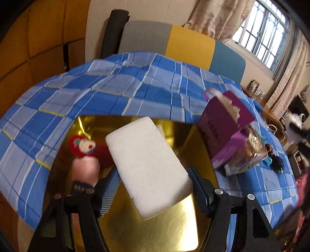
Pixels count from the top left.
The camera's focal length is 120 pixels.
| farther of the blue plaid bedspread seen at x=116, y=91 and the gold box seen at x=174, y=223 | blue plaid bedspread |
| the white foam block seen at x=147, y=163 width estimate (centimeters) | 5.5 |
